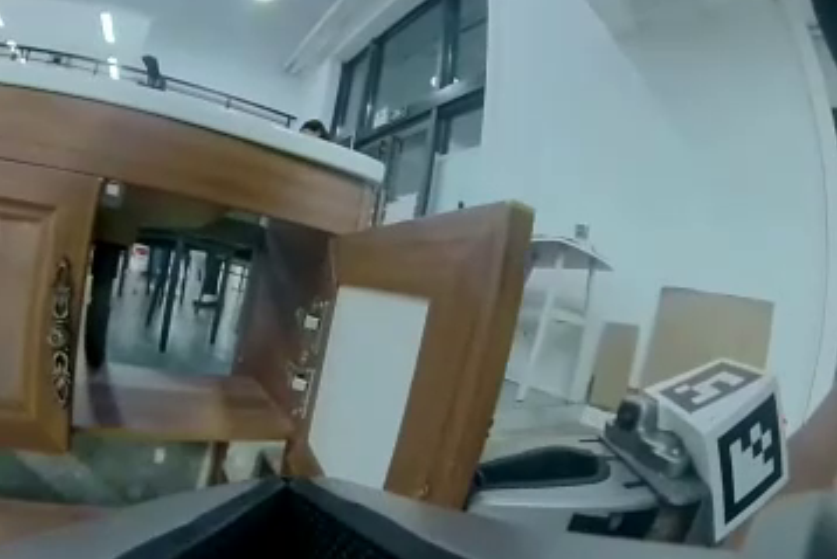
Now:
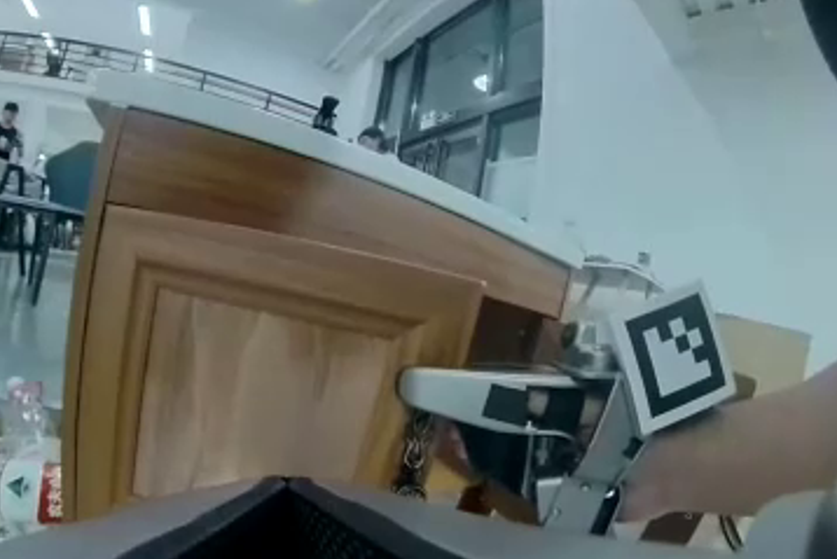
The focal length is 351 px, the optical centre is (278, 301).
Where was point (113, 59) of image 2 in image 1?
[74, 66]
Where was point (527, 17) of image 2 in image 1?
[478, 14]
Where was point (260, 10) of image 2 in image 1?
[219, 15]
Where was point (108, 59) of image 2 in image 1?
[69, 66]
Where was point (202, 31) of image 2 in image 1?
[163, 37]
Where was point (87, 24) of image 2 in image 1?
[51, 32]
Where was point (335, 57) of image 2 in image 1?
[294, 60]
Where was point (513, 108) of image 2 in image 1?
[460, 100]
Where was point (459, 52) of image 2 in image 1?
[414, 51]
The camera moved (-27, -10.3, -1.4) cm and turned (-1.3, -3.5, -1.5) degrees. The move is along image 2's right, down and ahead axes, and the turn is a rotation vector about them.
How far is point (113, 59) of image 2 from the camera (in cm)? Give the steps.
In image 1: (74, 66)
Lens distortion: too large to triangulate
Estimated depth ≈ 474.6 cm
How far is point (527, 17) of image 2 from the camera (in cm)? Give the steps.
In image 1: (478, 14)
Lens distortion: too large to triangulate
Estimated depth ≈ 276.8 cm
